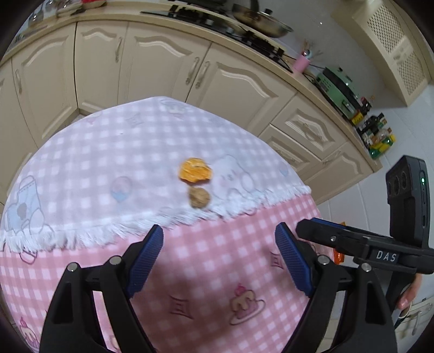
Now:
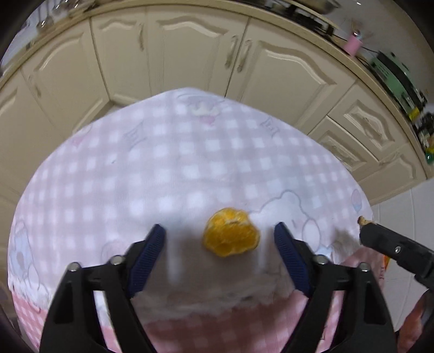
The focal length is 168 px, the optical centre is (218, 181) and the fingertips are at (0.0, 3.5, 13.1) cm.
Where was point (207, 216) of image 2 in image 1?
[180, 164]
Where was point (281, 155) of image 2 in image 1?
[223, 137]
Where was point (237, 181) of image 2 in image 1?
[197, 148]
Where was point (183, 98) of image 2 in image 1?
[163, 102]
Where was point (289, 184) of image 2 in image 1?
[229, 152]
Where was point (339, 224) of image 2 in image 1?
[268, 180]
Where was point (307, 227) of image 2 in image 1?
[243, 177]
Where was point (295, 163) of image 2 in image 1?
[234, 142]
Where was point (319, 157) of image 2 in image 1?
[251, 140]
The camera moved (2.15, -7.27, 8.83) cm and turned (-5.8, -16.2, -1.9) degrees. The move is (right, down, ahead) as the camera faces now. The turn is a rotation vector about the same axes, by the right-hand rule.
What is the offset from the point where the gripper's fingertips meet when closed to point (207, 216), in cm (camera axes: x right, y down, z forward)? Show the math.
In image 1: (180, 164)
Lens distortion: small
Without the rotation = (180, 164) rotated by (5.8, 16.2, 1.9) degrees = (229, 147)
Disparity in y = 147 - 216 = -69 px
Pixels from centre = 147 - 181 = -34 px
Depth = (focal length * move down - pixels from centre * move ahead) / disparity = (168 * (-7.27) - (-34) * 8.83) / (-69) = (-1221.36 - (-300.22)) / (-69) = -921.14 / (-69) = 13.3 cm
Right of the camera = (x - centre x) * depth / focal length = (207 - 218) * 13.3 / 168 = -0.9 cm
Down from the camera = (y - centre y) * depth / focal length = (216 - 181) * 13.3 / 168 = 2.8 cm
Offset = (right, down, depth) - fingertips = (-0.9, 2.8, 13.3) - (0.0, 3.5, 13.1) = (-0.9, -0.7, 0.2) cm
Would closing now pinch that exact spot? yes
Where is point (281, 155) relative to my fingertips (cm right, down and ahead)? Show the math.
In image 1: (223, 137)
Lens distortion: small
Without the rotation = (223, 137) rotated by (5.8, 16.2, 1.9) degrees = (275, 116)
Disparity in y = 116 - 155 = -39 px
Pixels from centre = 116 - 181 = -65 px
Depth = (focal length * move down - pixels from centre * move ahead) / disparity = (168 * (-7.27) - (-65) * 8.83) / (-39) = (-1221.36 - (-573.95)) / (-39) = -647.41 / (-39) = 16.6 cm
Right of the camera ~ 6.6 cm
Down from the camera ~ -2.8 cm
Offset = (right, down, depth) - fingertips = (6.6, -2.8, 16.6) - (0.0, 3.5, 13.1) = (6.6, -6.3, 3.5) cm
Would closing now pinch that exact spot? no
